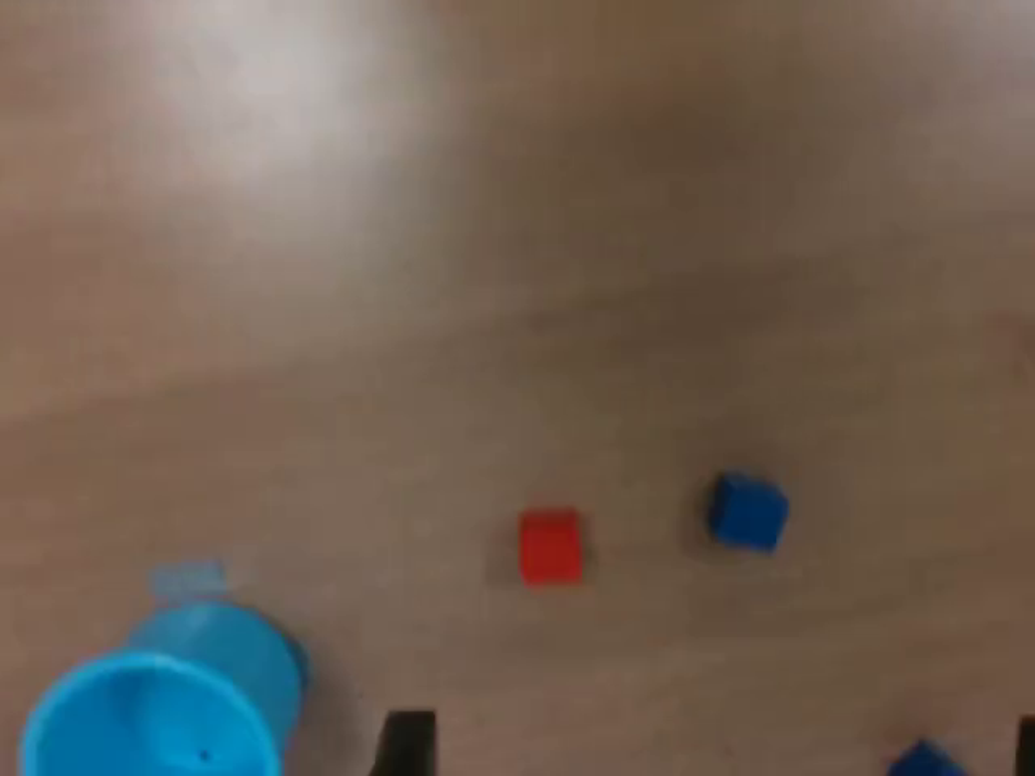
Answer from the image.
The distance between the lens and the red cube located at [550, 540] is 41 cm.
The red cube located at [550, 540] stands 3 cm high.
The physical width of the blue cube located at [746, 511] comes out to 3 cm.
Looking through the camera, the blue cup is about 43 cm away.
